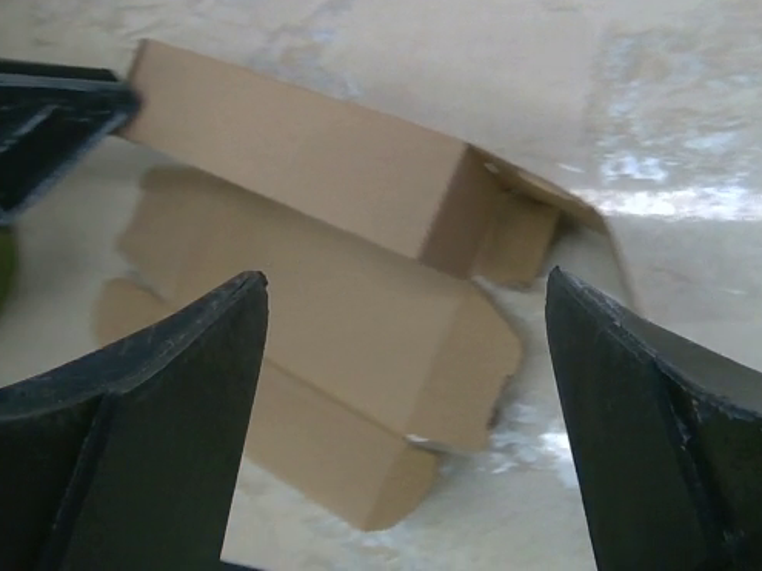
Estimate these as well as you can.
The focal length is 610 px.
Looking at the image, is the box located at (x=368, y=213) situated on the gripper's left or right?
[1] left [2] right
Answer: [1]
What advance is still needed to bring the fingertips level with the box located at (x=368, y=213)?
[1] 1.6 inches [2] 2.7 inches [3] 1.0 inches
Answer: [2]
